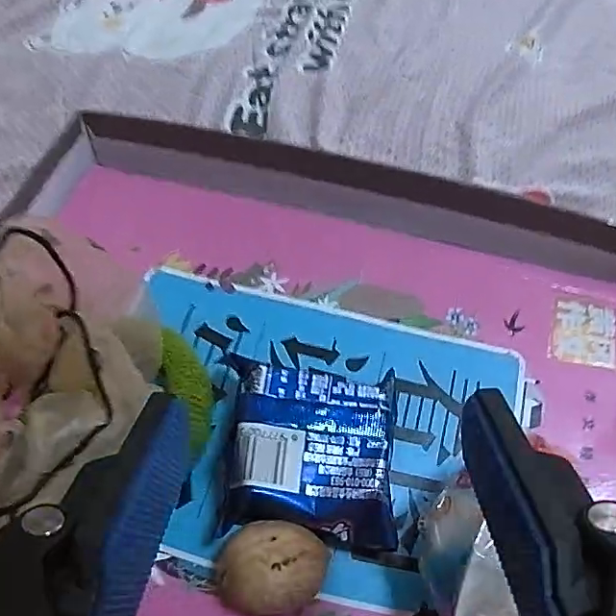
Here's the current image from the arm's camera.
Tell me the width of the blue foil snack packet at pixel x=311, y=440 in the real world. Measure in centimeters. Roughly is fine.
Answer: 5 cm wide.
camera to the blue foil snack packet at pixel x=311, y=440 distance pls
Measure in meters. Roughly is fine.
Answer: Around 0.19 m.
